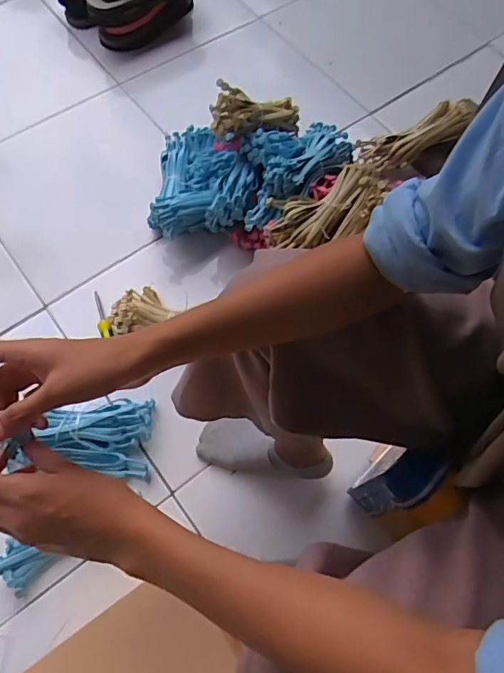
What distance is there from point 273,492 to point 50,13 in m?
1.169

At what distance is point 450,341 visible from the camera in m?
0.460

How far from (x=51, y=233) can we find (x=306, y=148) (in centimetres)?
82.9

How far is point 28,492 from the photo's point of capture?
0.334 meters

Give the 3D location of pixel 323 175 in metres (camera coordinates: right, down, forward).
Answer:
(0.118, -0.265, 0.822)

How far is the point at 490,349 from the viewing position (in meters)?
0.463

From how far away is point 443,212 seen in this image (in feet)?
1.048

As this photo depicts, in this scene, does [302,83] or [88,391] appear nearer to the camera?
[88,391]

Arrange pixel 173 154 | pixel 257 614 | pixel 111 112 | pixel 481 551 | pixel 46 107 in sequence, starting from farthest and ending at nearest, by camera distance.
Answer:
pixel 46 107
pixel 111 112
pixel 173 154
pixel 481 551
pixel 257 614

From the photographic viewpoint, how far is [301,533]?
74.3cm

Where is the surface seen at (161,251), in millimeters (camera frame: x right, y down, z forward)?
(-176, -165, 965)

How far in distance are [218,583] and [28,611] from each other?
0.521m

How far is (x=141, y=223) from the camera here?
1.461 m

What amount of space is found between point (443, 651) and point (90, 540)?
0.232 metres

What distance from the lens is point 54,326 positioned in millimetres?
885

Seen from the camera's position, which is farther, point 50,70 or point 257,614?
point 50,70

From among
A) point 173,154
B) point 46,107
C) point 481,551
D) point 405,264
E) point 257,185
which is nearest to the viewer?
point 405,264

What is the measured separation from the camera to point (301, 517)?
29.64 inches

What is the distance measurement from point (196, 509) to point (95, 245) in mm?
967

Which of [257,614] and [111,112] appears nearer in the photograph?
[257,614]

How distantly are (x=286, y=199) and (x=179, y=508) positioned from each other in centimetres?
50.0

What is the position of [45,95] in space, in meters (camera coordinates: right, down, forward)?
(-0.506, -0.589, 1.225)

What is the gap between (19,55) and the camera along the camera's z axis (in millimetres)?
1184
